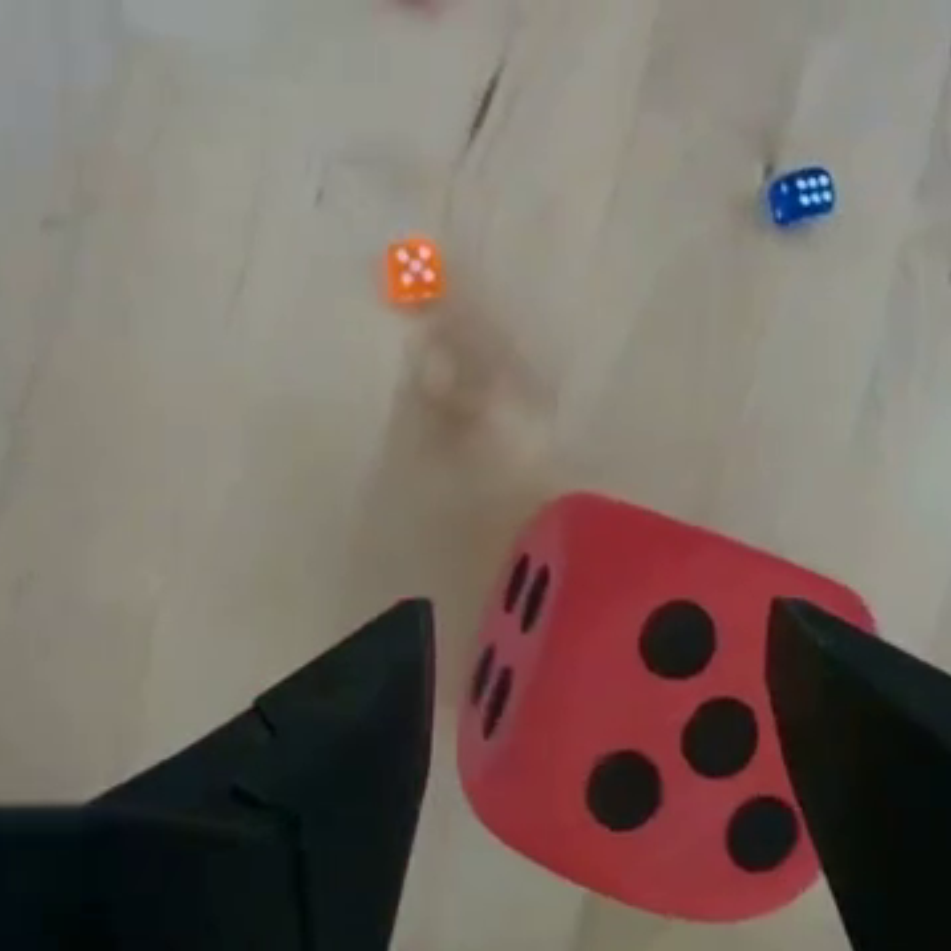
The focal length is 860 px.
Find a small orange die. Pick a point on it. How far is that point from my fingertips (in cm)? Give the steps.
Where the fingertips would meet: pixel (592, 636), depth ≈ 11.0 cm
Small orange die: pixel (413, 277), depth ≈ 27.4 cm
Ahead = object depth − fingertip depth = 27.4 − 11.0 = 16.4 cm
Right of the fingertips ≈ -4.2 cm
Down from the fingertips ≈ -8.6 cm
Distance = √(ahead² + right² + down²) = √(16.4² + (-4.2)² + (-8.6)²) = 19.0 cm
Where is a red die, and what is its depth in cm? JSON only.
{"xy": [620, 755], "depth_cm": 18.2}
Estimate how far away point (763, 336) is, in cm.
30.5
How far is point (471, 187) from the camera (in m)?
0.28
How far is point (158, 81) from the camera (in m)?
0.26
